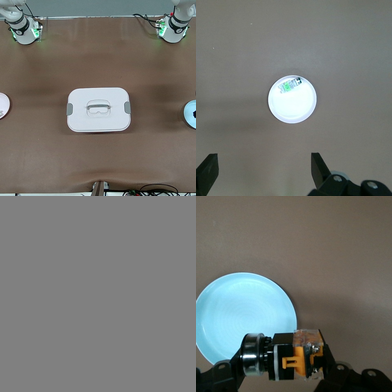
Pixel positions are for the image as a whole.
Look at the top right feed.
(1) lateral/vertical alignment correction for the green-middled switch @ 290,85
(a) right 7.1 centimeters, down 5.7 centimeters (b) left 7.1 centimeters, up 5.7 centimeters (c) right 7.1 centimeters, up 5.7 centimeters (d) left 7.1 centimeters, down 5.7 centimeters
Solution: c
(2) Forward gap along the gripper's pointing direction between gripper tips and the green-middled switch @ 290,85?
(a) 42.7 centimeters (b) 135.2 centimeters (c) 76.0 centimeters
Solution: a
